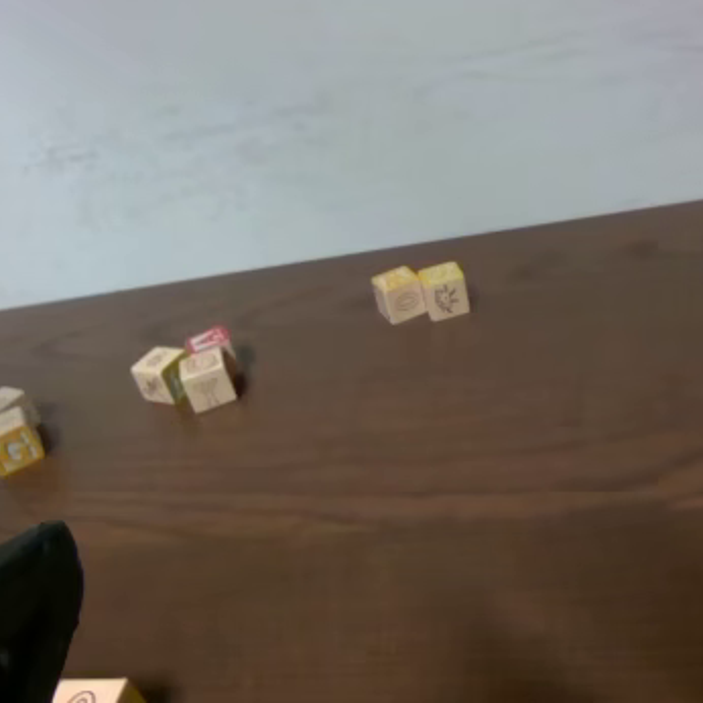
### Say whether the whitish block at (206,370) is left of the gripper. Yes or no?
yes

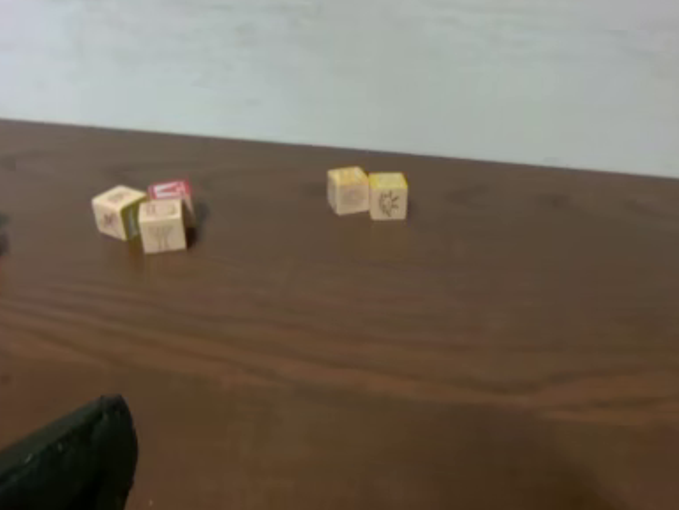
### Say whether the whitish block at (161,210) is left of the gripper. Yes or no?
yes

